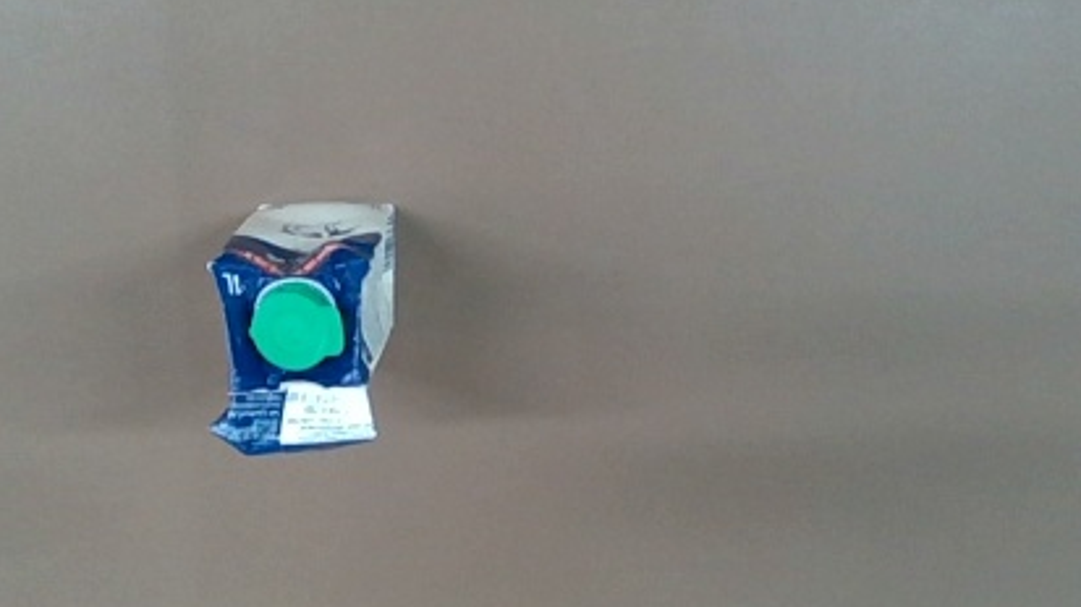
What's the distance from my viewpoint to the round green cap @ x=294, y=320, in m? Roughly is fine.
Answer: 0.37 metres
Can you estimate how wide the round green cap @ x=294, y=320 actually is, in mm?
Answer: 35 millimetres
